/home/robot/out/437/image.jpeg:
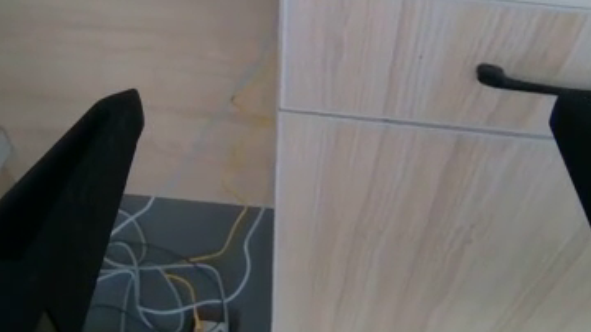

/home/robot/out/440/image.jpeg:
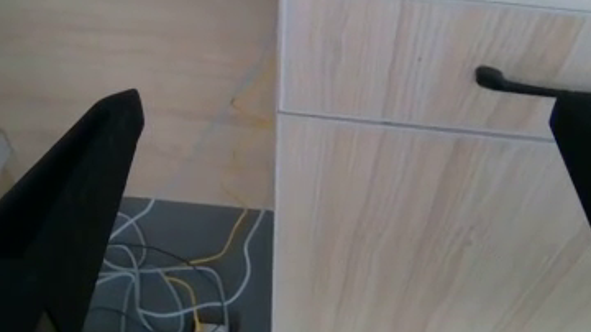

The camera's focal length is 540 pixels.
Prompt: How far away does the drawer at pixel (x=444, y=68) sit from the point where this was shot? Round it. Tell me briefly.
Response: 44 centimetres, roughly.

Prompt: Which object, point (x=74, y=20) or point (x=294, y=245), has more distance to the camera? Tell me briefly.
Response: Probably point (x=74, y=20).

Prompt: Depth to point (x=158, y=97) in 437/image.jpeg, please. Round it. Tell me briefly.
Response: Maybe 115 centimetres.

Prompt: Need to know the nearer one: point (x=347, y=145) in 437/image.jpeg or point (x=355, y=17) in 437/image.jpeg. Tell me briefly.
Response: Should be point (x=355, y=17) in 437/image.jpeg.

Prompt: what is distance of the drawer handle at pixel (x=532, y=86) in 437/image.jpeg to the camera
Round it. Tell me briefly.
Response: Roughly 42 centimetres from the viewpoint.

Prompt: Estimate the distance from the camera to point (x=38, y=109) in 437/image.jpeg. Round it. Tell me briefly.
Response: 121 centimetres or so.

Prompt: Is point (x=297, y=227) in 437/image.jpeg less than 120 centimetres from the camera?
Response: Yes

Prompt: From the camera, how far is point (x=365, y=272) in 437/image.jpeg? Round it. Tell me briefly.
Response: Close to 68 centimetres.

